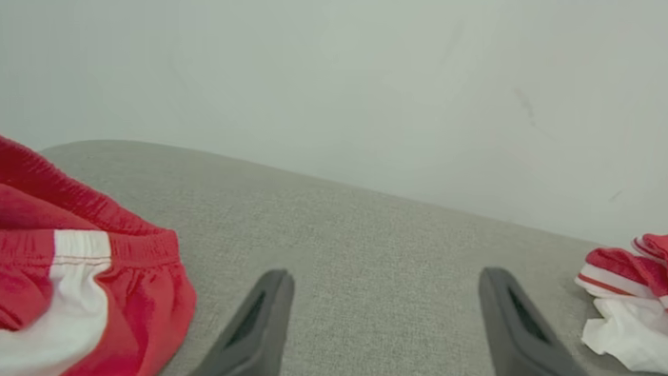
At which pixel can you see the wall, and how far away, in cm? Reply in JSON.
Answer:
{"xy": [374, 26], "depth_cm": 52.1}

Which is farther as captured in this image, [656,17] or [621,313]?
[656,17]

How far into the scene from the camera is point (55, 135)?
2.080 ft

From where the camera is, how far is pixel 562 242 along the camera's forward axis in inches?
15.46

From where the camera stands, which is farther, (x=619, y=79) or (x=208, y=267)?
(x=619, y=79)

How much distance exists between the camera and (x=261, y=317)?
0.297 ft

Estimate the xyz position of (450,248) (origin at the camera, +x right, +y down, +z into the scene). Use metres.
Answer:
(0.085, 0.044, 0.336)

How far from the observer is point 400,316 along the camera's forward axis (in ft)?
0.838

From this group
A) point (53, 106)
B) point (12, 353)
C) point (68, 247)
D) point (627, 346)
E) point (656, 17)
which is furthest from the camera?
point (53, 106)

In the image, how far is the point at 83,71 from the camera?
1.945 ft

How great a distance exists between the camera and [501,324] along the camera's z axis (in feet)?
0.269

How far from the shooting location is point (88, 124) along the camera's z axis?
2.039 feet

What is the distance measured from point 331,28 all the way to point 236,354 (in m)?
0.491

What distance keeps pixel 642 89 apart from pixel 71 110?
0.683 metres

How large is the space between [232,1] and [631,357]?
497 mm

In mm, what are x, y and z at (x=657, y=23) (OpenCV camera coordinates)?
(343, -176, 476)

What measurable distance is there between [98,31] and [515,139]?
0.502 metres

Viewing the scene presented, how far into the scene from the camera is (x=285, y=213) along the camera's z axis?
13.56 inches
